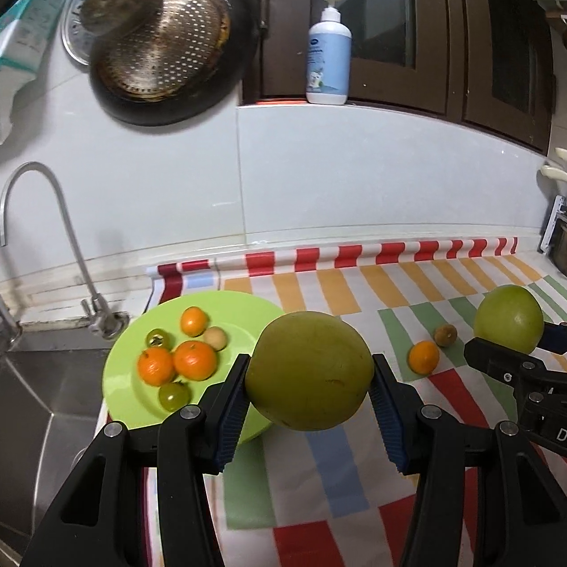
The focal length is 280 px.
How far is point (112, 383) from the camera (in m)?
0.214
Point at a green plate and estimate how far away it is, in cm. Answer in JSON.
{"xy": [242, 312], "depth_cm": 32.2}
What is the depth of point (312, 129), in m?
0.323
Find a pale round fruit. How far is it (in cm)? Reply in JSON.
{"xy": [215, 338], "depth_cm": 27.1}
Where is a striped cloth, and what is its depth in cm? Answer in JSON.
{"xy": [336, 469], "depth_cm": 18.5}
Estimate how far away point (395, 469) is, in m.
0.181
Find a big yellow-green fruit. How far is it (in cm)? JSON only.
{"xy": [309, 371], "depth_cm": 8.7}
